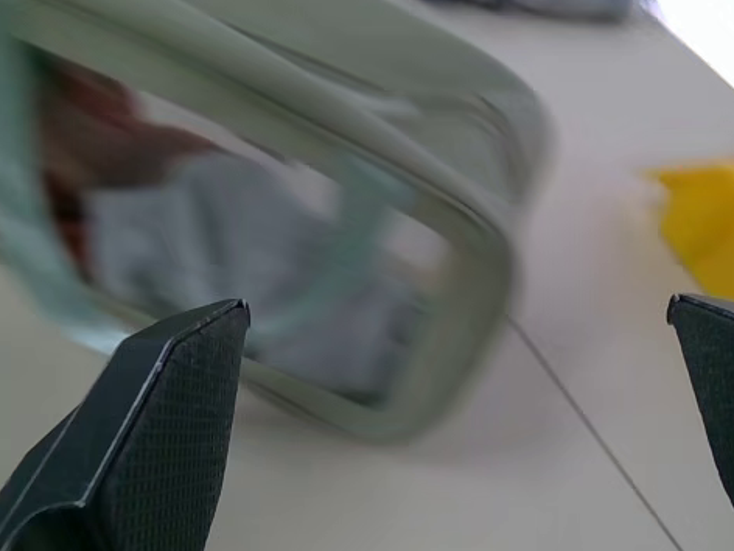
more remote of the surface at x=339, y=405 and the surface at x=164, y=413: the surface at x=339, y=405
the surface at x=17, y=3 vs the surface at x=666, y=273 nearer: the surface at x=17, y=3
lens-to-surface at x=56, y=487 distance: 2.3 inches
the surface at x=230, y=360-the surface at x=625, y=218 closer to camera: the surface at x=230, y=360
